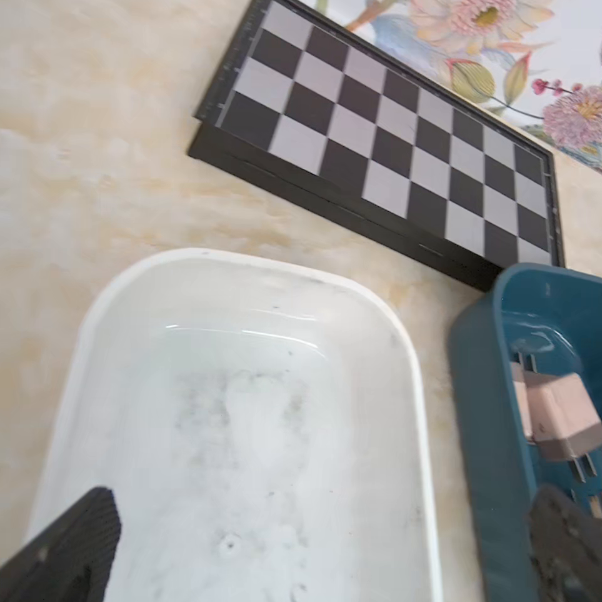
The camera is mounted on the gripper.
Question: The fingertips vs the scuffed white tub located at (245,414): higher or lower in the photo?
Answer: Lower

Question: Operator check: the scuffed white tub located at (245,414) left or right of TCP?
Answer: Left

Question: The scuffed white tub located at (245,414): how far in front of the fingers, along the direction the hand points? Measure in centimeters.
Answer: About 12 centimeters

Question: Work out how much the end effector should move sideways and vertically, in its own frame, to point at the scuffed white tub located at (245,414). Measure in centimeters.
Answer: Left 5 centimeters, down 9 centimeters

